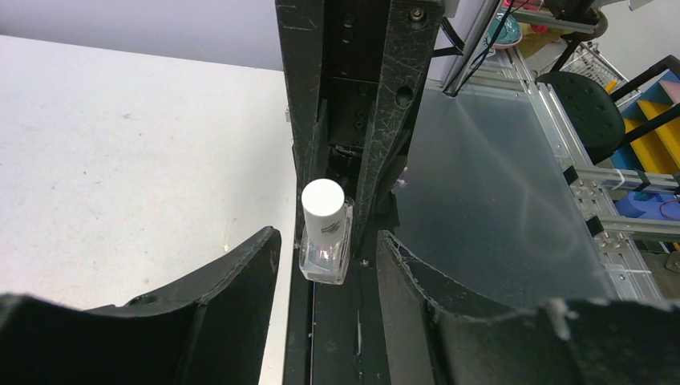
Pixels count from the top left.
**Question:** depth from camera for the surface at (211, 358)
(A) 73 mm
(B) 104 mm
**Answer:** A

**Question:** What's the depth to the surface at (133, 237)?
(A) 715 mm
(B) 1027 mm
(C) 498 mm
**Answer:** C

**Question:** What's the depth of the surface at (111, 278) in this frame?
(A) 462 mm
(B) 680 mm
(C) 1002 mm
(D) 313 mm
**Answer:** A

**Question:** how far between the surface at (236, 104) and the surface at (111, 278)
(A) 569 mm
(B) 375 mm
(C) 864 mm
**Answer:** B

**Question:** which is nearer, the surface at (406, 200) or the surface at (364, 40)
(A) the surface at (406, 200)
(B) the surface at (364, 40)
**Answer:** B

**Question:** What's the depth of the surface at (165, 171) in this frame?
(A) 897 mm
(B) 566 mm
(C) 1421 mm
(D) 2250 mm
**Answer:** B

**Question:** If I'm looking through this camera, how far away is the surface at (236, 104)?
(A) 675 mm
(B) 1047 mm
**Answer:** A

